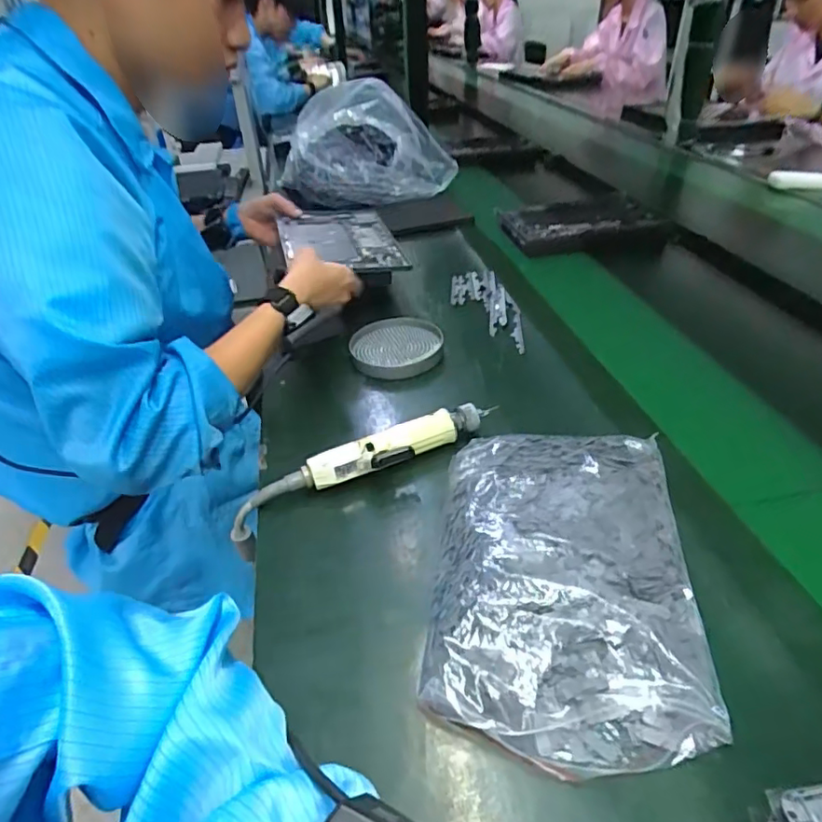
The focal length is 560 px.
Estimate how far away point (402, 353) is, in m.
0.68
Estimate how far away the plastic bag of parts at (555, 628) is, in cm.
41.4
